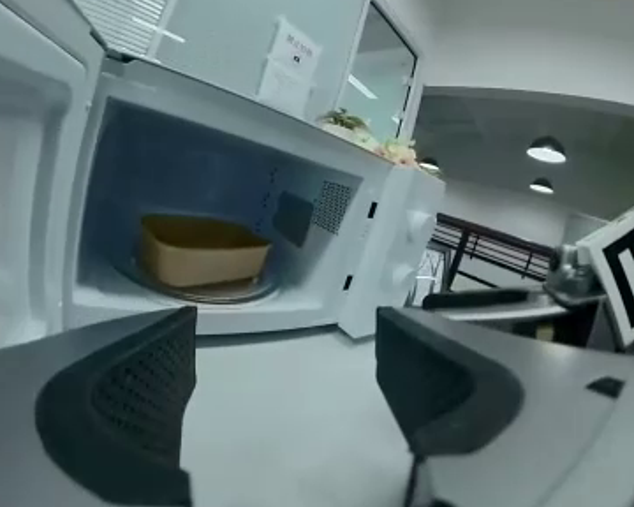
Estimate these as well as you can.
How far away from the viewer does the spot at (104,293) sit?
Somewhere near 8.3 inches.
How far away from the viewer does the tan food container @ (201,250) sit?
Somewhere near 10.5 inches.
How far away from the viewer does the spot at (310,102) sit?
Somewhere near 53.7 inches.
